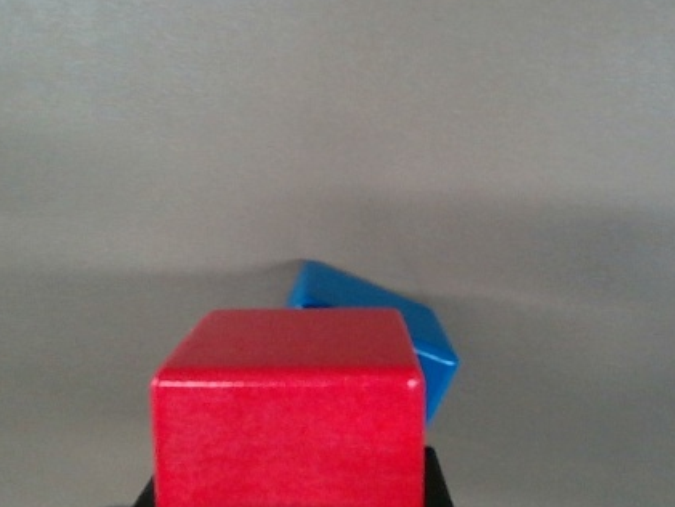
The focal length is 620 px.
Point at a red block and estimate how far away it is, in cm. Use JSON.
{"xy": [289, 411], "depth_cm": 11.4}
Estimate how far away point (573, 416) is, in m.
0.23
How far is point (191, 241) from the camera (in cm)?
21.4
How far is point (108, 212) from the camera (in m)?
0.21
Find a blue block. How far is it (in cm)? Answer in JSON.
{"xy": [321, 284], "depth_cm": 20.1}
